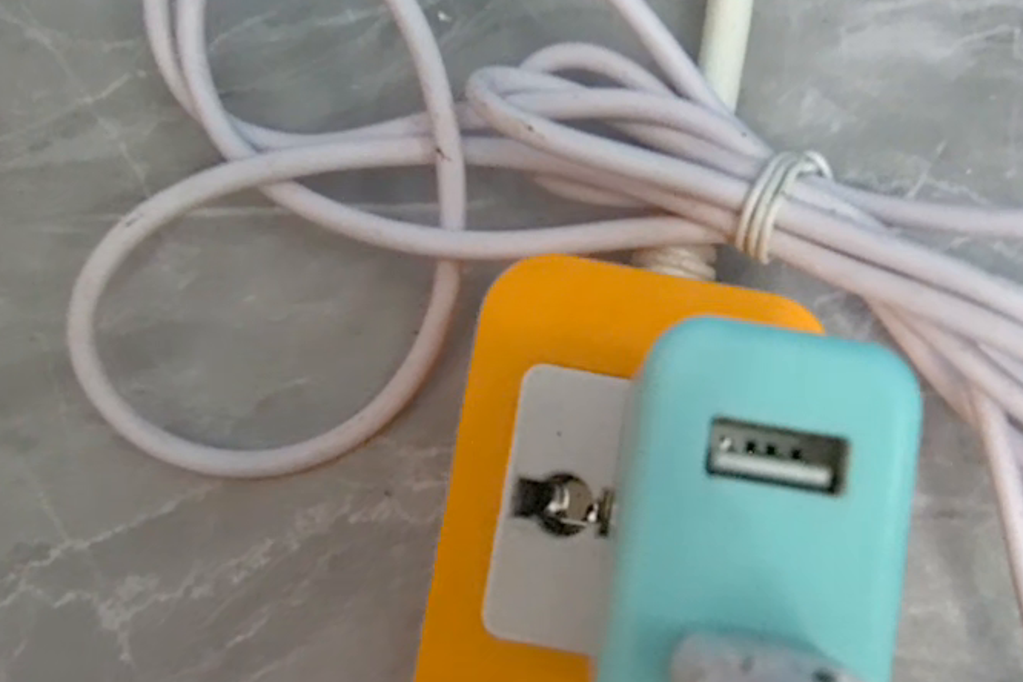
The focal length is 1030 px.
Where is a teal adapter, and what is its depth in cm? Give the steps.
Pixel: (771, 433)
Edges: (615, 551), (902, 586)
Size in pixels = sqrt((902 - 615)**2 + (586 - 551)**2) = 289 px
True size ~ 2.7 cm
Distance = focal length * true size / size in pixels = 1030 * 2.7 / 289 = 9.6 cm
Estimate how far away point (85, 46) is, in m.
0.178
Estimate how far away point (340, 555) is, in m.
0.169
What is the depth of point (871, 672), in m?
0.094
